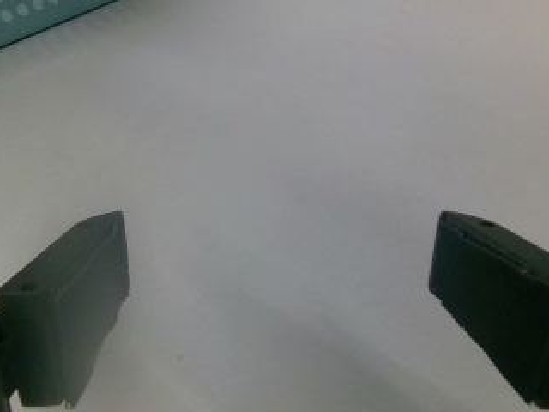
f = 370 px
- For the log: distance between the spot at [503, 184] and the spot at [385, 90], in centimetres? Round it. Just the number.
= 9
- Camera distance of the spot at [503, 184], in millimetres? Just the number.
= 184
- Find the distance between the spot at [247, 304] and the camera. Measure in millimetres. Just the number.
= 149
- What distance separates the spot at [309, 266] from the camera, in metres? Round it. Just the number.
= 0.16
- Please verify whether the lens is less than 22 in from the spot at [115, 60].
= Yes.
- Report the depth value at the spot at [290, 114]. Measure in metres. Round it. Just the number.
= 0.23
